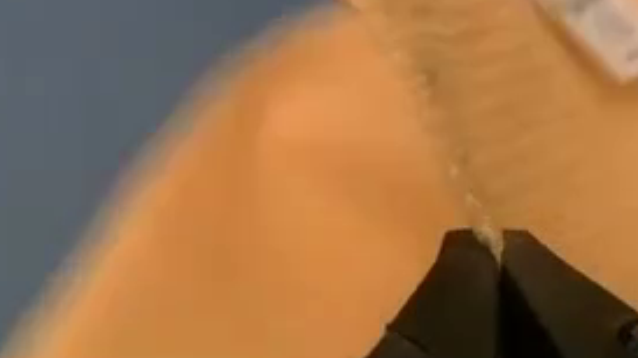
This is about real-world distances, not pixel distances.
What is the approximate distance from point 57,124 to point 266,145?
6.6 centimetres

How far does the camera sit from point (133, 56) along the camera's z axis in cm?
26.1

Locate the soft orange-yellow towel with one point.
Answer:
(604, 166)

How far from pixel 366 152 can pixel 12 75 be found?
11.7 centimetres

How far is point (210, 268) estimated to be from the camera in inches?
8.66

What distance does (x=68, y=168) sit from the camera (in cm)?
24.1

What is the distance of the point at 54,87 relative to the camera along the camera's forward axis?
0.254 m

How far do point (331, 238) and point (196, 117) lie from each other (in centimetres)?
6.1

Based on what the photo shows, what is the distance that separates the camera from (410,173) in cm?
23.7

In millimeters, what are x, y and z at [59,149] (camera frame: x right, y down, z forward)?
(-79, -9, 244)

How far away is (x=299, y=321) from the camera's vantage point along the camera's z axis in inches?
8.43

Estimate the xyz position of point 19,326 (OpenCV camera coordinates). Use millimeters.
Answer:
(-80, 40, 219)

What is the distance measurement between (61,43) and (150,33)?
0.028 m

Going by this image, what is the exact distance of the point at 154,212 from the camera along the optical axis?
22.8 cm

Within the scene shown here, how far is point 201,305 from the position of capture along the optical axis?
215 millimetres
